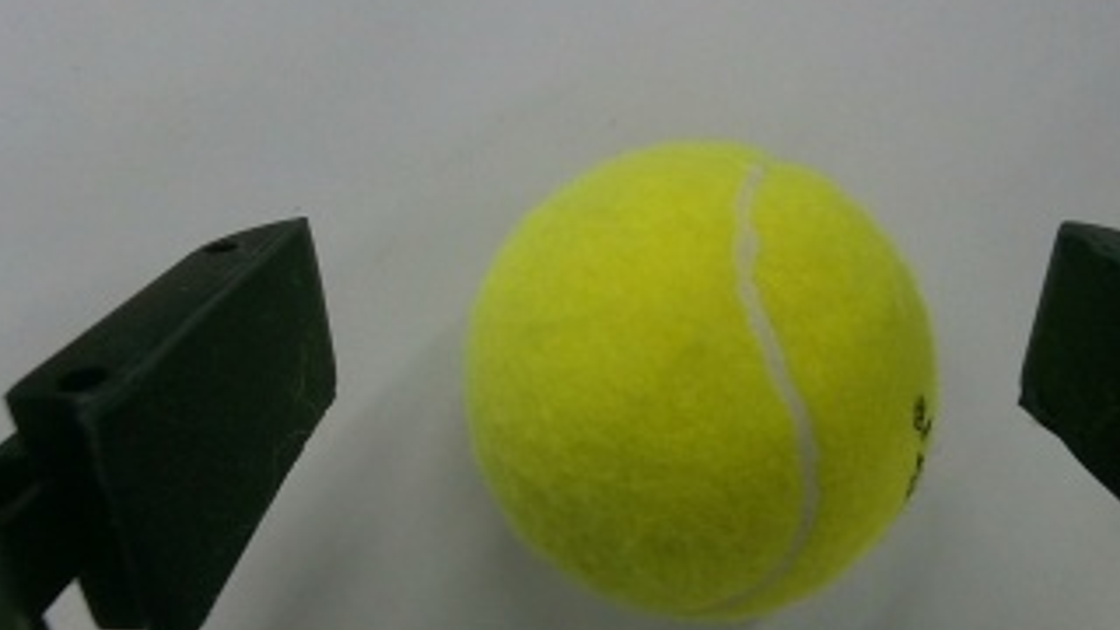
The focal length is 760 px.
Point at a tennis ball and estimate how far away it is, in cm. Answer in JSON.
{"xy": [698, 348], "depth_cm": 7.9}
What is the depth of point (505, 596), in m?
0.130
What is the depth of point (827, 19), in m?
0.168
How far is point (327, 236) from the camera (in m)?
0.141
